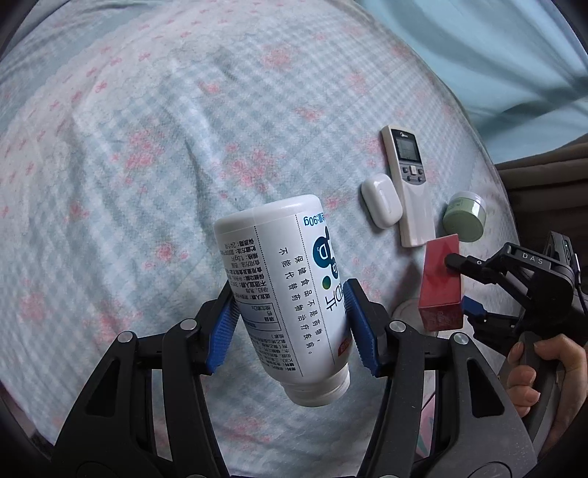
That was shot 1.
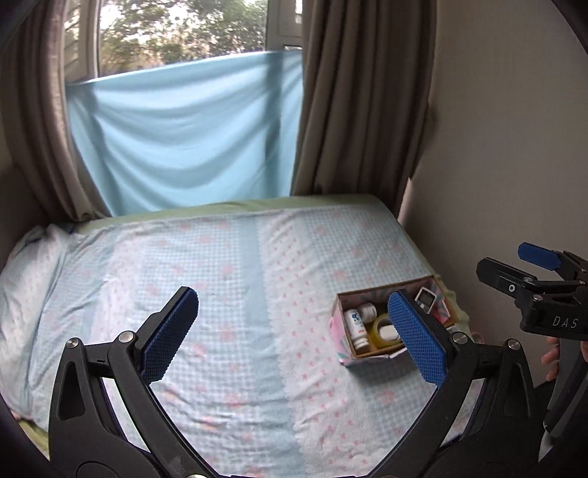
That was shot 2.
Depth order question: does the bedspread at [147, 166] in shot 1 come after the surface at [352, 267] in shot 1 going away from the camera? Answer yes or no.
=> no
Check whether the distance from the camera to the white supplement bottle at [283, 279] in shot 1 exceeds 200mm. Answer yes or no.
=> no
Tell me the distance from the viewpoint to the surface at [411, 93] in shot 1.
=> The camera is 311mm from the surface at [411, 93] in shot 1.
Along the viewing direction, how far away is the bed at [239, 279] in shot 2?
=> The camera is 669mm from the bed at [239, 279] in shot 2.
